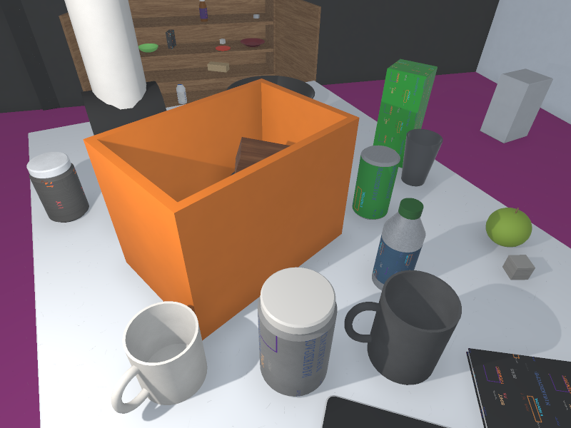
- In the actual world, the block near (518,267) is how far from the point at (347,170)?
[A] 298 millimetres
[B] 629 millimetres
- [A]
- Out of the block near (518,267) and the point at (6,407), which one is the farther away?
[A] the block near (518,267)
[B] the point at (6,407)
- [B]
- What's nearer the camera in this picture, the point at (292,187) or the mug near (401,340)?
[A] the point at (292,187)
[B] the mug near (401,340)
- [B]
- Estimate how far from the lens the jar near (295,329) is.
[A] 372 millimetres
[B] 637 millimetres
- [A]
